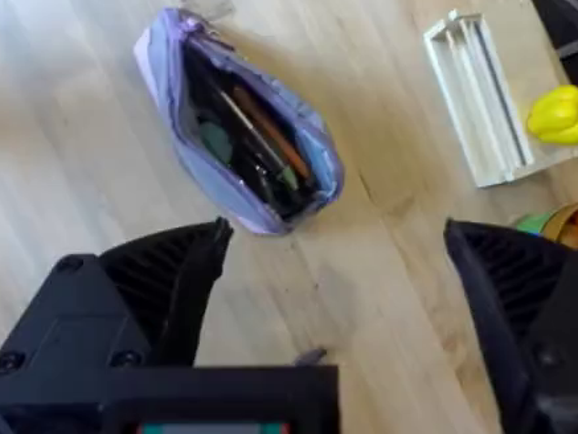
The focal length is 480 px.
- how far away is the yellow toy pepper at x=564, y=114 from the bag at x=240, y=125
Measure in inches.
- 12.1in
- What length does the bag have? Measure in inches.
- 8.2in
